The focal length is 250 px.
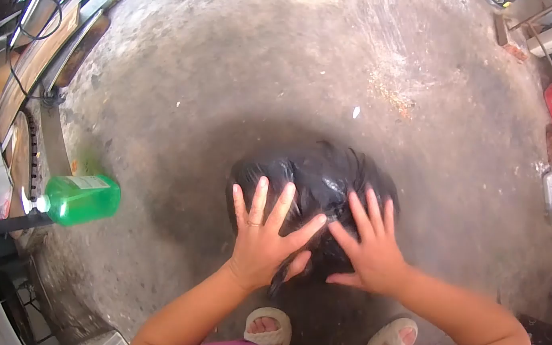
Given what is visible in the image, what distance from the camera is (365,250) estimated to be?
0.997 ft

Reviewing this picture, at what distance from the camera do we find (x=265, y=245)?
0.978 feet

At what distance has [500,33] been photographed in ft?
1.509

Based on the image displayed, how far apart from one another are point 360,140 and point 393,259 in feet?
0.957

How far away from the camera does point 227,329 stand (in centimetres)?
53.0

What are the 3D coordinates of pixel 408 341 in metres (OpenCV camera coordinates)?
(0.324, 0.420, 0.445)

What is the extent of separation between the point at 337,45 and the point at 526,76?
69.4 cm

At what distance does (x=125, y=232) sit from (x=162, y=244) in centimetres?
12.5

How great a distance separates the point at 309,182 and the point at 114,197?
534 mm

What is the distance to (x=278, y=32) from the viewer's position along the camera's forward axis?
54.0 centimetres

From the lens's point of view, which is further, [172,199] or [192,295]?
[172,199]

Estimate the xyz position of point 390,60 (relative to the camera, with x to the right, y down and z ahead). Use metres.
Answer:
(0.265, -0.286, 0.516)

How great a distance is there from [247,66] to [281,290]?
0.524m

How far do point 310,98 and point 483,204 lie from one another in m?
0.537

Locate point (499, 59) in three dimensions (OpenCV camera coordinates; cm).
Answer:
(66.7, -39.7, 47.5)

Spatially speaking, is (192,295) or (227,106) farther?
(227,106)

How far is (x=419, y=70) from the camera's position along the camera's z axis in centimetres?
50.8

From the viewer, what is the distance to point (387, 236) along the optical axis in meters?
0.320

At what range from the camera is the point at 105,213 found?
56.0 centimetres

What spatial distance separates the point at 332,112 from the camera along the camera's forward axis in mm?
521

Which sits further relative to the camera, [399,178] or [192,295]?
[399,178]
